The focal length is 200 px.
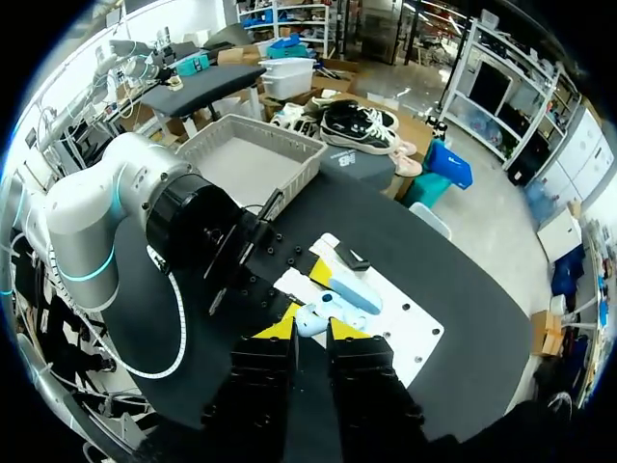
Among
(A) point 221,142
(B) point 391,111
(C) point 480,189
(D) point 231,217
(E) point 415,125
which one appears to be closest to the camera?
(D) point 231,217

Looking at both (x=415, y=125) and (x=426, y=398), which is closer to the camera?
(x=426, y=398)

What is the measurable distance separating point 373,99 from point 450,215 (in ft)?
4.263

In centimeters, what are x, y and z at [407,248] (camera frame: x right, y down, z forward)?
(19.1, 1.2, 37.9)

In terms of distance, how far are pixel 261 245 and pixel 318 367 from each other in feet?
0.774

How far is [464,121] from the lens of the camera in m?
1.861

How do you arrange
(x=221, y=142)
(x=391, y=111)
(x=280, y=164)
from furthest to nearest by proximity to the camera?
(x=391, y=111) > (x=221, y=142) > (x=280, y=164)

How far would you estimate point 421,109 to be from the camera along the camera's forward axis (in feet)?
6.892

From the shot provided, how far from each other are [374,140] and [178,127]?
1.907 m

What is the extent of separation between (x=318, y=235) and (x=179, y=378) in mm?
398

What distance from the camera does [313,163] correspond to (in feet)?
1.333

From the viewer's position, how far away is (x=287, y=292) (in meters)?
0.333

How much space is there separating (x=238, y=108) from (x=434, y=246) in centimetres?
211.1

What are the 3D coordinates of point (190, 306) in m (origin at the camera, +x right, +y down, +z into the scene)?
(-0.232, 0.121, 0.322)

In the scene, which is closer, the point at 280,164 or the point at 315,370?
the point at 315,370

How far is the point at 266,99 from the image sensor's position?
4.654ft

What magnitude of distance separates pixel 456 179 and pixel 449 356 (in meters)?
1.191

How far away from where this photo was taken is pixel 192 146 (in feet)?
1.423

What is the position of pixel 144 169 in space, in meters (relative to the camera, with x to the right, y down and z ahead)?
(-0.177, -0.077, 0.149)

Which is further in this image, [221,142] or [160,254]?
[221,142]

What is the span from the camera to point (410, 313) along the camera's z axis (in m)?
0.314

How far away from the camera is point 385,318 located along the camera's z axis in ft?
1.026

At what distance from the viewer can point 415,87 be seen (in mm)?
2524
